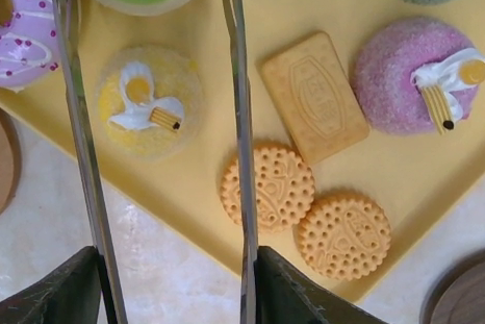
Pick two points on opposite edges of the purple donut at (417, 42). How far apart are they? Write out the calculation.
Real span: about 5.2 cm
Opposite edges: (380, 129), (430, 18)
Span in pixels = sqrt((430 - 380)^2 + (129 - 18)^2) = 122 px
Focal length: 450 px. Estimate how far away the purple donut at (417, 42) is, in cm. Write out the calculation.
Depth = focal length * real span / span in pixels = 450 * 5.2 / 122 = 19.2 cm
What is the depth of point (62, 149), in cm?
22.8
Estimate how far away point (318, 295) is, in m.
0.101
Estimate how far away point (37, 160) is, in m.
0.241
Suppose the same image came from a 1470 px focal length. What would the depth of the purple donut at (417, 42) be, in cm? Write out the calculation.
Depth = focal length * real span / span in pixels = 1470 * 5.2 / 122 = 62.7 cm
